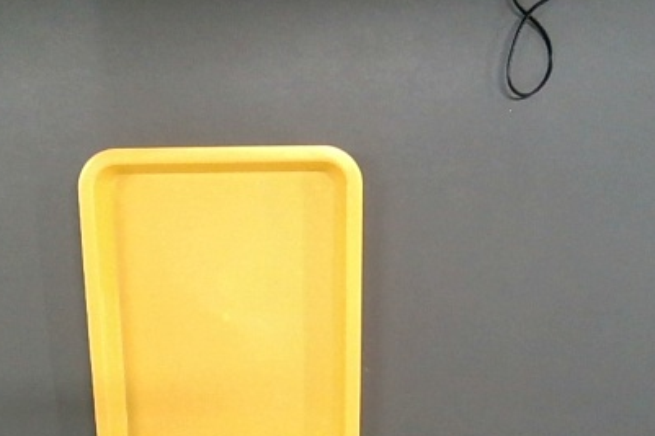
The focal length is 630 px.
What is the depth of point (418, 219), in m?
0.63
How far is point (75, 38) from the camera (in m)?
0.59
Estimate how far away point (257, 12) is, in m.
0.59
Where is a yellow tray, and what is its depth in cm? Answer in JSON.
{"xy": [97, 320], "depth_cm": 62.1}
